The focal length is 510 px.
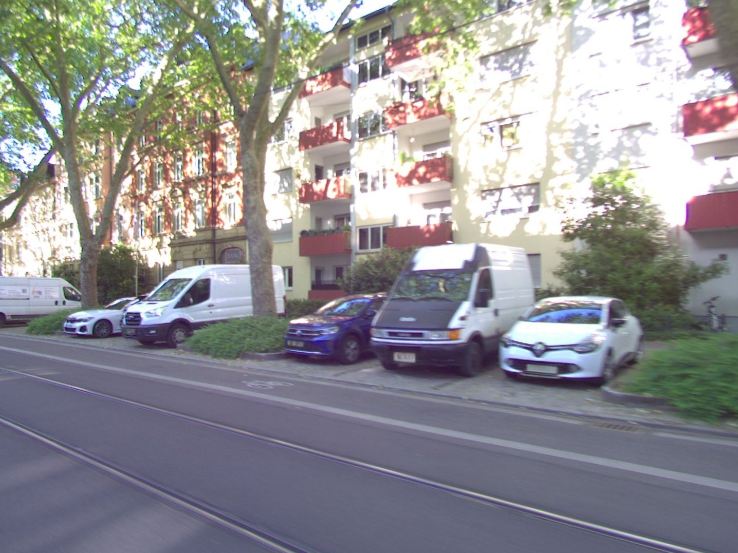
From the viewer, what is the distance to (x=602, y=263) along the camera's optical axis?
16148 millimetres

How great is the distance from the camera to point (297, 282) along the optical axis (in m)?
28.0

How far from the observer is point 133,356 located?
42.7 ft

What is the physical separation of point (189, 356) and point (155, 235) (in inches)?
1050

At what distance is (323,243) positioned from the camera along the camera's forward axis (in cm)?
2604

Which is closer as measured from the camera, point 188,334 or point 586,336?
point 586,336

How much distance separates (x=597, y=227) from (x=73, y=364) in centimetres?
1477

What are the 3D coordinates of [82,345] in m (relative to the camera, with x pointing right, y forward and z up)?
(-9.24, 15.80, -2.18)

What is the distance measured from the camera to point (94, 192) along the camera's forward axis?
136ft

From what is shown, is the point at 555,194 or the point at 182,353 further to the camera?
the point at 555,194

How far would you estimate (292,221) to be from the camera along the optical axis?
2850cm

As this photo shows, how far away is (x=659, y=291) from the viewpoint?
15902 millimetres

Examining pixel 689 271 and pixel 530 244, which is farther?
pixel 530 244

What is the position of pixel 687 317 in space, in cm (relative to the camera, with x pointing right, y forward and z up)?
(913, 1562, -115)

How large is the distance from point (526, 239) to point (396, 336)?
42.4ft

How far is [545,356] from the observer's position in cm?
866

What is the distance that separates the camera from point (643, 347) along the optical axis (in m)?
10.9

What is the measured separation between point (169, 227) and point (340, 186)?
16.0m

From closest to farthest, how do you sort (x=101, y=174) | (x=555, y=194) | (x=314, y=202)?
(x=555, y=194)
(x=314, y=202)
(x=101, y=174)

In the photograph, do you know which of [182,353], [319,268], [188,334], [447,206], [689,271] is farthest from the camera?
[319,268]

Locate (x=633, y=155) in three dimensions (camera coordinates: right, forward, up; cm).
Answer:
(919, 1881, 409)

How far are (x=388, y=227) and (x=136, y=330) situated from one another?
13.0 meters

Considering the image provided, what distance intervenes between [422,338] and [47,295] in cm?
2299
